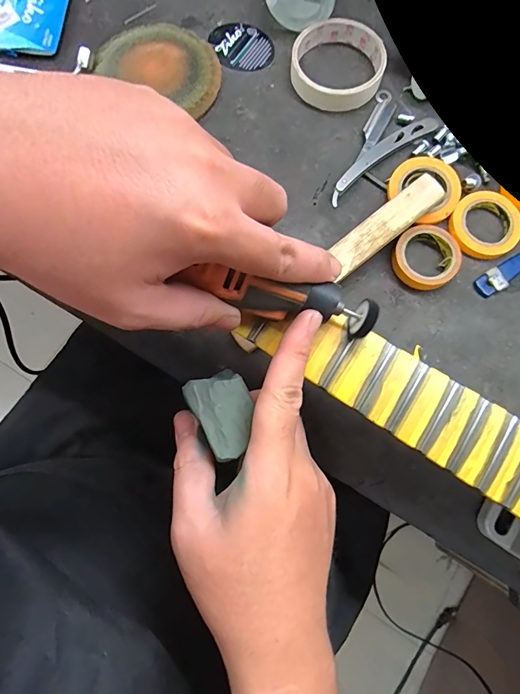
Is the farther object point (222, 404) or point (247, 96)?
point (247, 96)

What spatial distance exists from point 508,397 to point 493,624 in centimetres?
87.5

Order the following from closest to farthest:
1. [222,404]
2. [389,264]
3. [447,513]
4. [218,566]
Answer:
[218,566]
[222,404]
[447,513]
[389,264]

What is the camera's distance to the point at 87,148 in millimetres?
139

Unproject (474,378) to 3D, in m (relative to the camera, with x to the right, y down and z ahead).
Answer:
(0.168, 0.024, 0.298)

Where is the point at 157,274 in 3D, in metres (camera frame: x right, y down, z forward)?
(-0.043, -0.030, 0.161)

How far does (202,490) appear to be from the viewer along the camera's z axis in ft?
0.69

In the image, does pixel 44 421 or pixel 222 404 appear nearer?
pixel 222 404

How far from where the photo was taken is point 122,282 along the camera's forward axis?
0.16 meters

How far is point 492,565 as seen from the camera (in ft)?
0.90

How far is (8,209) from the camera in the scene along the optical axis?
13.7 cm

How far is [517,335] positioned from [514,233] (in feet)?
0.28

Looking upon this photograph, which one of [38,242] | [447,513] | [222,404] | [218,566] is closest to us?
[38,242]

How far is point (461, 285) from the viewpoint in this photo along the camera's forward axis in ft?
1.03

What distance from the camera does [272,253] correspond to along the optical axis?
0.18 metres

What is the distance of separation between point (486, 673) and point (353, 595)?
711 mm

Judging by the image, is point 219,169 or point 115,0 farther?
point 115,0

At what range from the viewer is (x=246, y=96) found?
0.36m

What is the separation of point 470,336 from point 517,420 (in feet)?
0.30

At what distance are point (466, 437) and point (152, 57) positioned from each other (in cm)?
41.2

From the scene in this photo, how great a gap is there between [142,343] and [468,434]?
0.792 feet

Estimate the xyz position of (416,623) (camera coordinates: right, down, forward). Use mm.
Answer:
(388, 685, 945)

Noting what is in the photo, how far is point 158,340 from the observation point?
310 millimetres
